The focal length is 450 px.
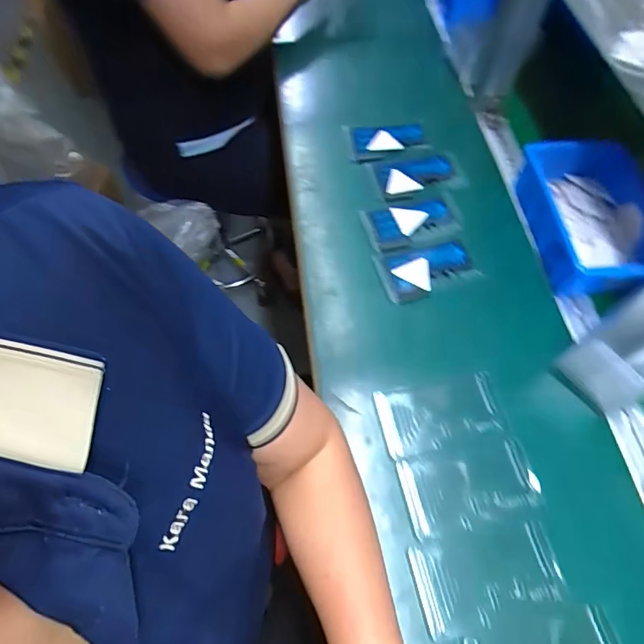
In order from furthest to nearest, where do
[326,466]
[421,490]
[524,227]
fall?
[524,227] → [421,490] → [326,466]

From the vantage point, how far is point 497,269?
0.53 metres

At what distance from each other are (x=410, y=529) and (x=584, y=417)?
0.22 meters

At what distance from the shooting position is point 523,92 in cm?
63.2

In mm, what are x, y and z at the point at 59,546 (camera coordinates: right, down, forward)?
(-101, 86, 174)

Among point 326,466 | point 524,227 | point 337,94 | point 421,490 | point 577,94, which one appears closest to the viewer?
point 326,466

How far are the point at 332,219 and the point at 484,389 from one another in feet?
0.94

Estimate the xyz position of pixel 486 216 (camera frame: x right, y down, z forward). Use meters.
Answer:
(0.210, -0.134, 0.575)

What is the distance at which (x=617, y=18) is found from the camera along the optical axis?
0.39 m

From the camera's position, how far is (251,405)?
31.3cm

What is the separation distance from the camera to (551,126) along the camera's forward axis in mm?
674

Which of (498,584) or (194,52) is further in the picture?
(194,52)

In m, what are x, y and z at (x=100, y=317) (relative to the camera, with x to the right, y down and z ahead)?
(-0.098, -0.002, 0.200)

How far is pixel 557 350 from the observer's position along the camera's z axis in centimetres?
48.3

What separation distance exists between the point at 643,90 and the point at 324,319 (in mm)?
362

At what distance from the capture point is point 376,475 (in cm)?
44.4

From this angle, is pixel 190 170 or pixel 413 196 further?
pixel 190 170

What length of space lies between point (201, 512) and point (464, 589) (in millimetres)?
276

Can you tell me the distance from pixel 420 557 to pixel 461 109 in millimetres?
704

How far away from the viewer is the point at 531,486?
1.401 feet

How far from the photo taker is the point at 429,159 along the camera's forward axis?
24.40 inches

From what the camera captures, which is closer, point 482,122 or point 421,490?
point 421,490

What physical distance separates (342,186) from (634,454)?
46.3 centimetres
